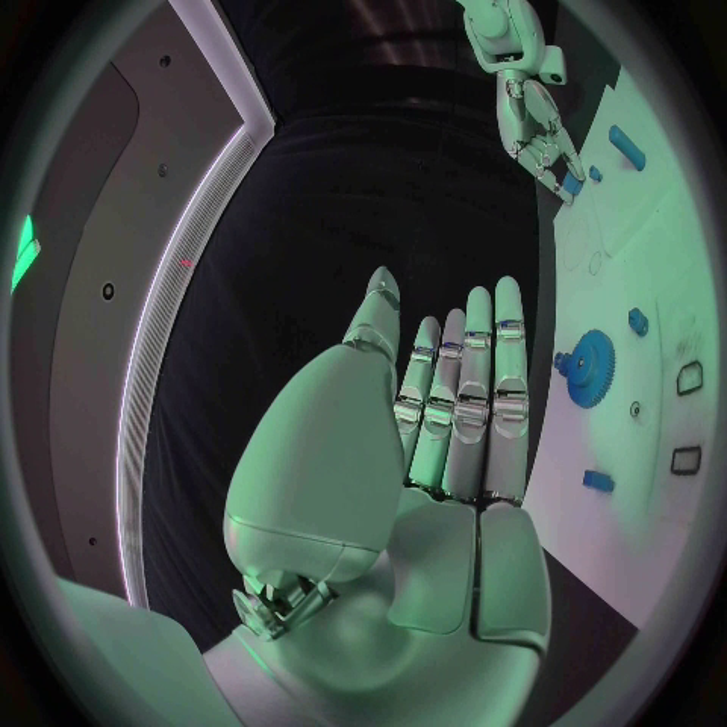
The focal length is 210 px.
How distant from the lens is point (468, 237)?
571 mm

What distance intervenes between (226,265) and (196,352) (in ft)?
1.212

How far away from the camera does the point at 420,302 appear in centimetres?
57.2

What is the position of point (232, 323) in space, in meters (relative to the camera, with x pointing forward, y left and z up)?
(0.752, 0.561, 0.134)

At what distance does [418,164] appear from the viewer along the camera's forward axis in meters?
0.673

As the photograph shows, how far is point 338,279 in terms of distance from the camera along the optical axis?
65.3 centimetres

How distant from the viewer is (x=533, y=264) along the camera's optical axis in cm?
50.5

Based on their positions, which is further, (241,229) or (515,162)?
(241,229)

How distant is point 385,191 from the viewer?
678 mm

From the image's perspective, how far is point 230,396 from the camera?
691 mm

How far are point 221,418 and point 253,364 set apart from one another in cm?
23.7

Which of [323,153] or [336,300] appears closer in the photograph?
[336,300]

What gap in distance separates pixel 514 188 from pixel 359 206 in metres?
0.611

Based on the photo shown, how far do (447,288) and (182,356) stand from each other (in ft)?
4.052

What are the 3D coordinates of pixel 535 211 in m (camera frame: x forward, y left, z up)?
(0.529, -0.620, 0.449)

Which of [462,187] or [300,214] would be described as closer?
[462,187]

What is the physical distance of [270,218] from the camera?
813 mm

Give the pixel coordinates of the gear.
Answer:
[592, 365]
